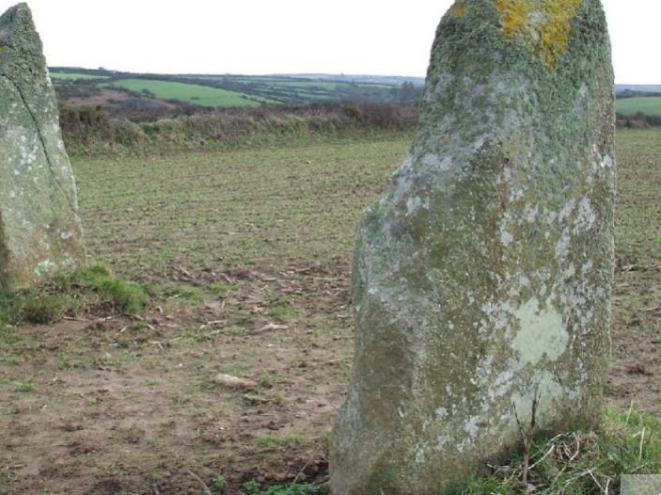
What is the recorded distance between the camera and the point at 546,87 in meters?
4.50

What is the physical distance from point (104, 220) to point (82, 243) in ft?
17.3

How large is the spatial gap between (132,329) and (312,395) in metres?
2.63

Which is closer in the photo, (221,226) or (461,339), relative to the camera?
(461,339)

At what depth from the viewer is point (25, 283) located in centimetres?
933

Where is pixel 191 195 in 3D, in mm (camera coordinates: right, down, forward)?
(-2980, -1117, 18313)

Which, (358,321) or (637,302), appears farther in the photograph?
(637,302)

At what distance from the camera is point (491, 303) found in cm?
437

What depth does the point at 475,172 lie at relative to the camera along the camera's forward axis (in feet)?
13.9

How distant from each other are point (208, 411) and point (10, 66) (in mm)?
5451

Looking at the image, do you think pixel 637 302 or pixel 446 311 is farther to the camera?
pixel 637 302

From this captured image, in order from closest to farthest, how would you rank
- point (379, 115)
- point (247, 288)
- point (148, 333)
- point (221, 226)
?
point (148, 333)
point (247, 288)
point (221, 226)
point (379, 115)

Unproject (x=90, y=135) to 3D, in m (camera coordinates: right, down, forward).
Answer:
(-7.54, -3.54, 26.74)

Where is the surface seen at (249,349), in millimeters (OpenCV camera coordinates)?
(-766, 965, 8126)

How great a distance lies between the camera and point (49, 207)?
31.8 feet

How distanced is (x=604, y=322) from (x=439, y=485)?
1.37 meters

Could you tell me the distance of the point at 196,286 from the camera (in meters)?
10.3

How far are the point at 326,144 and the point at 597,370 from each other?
89.0 feet

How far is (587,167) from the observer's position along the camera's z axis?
469 cm

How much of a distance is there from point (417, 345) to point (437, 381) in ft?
0.74

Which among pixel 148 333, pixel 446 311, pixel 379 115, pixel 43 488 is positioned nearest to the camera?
pixel 446 311

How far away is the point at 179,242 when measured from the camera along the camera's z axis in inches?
511

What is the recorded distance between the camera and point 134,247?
12.6 metres
